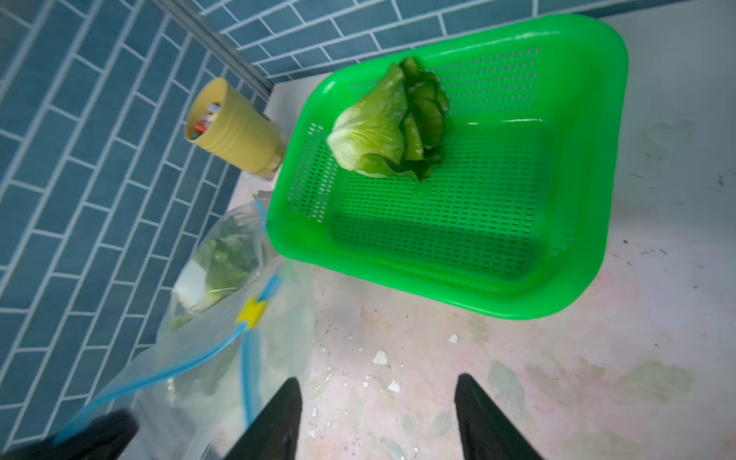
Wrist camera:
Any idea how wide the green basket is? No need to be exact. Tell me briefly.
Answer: Width-wise, the green basket comes in at 263 millimetres.
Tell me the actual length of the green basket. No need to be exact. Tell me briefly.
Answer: The estimated length of the green basket is 372 millimetres.
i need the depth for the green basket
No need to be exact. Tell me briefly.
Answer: From the lens, the green basket is about 311 millimetres away.
